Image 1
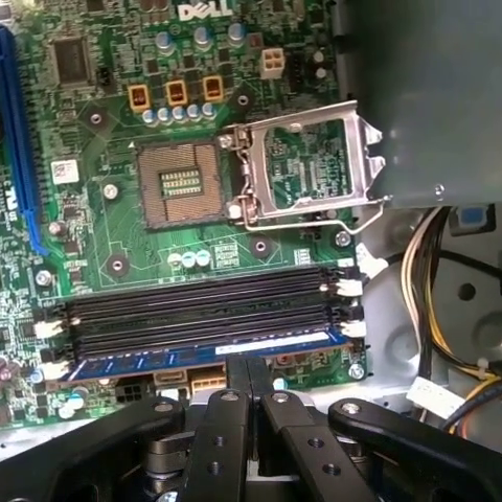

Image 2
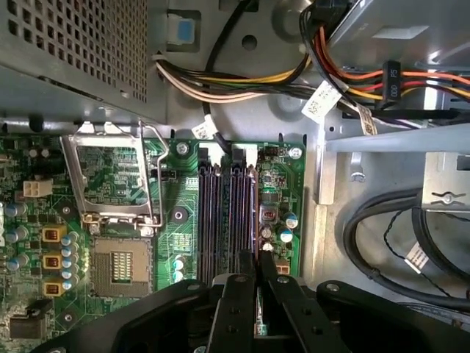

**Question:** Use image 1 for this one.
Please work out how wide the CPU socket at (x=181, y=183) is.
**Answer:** Approx. 4 cm

